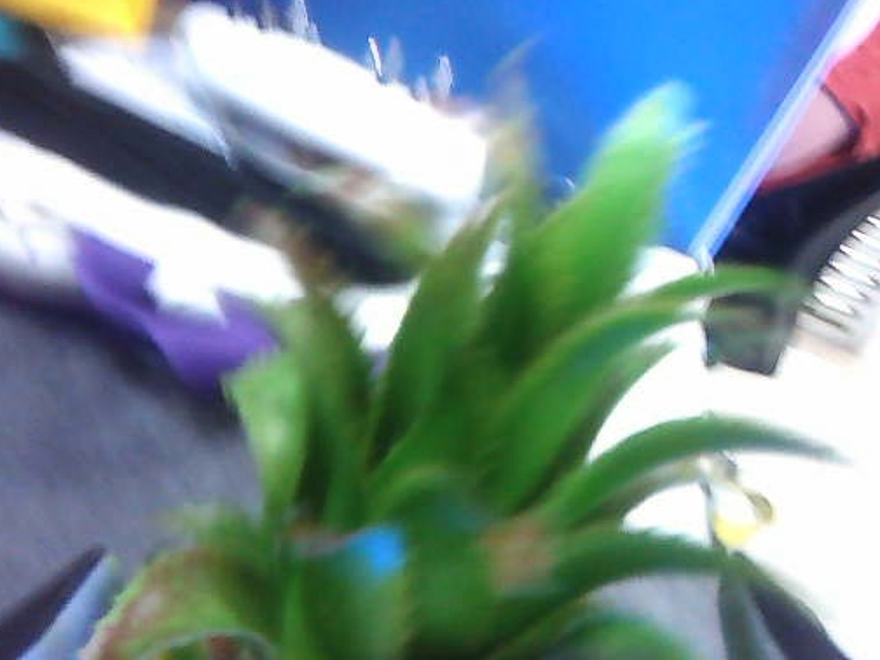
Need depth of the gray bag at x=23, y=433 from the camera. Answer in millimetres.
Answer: ~262mm
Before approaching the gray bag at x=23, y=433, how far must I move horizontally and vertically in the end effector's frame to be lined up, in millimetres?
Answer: 146mm to the left, then 103mm down
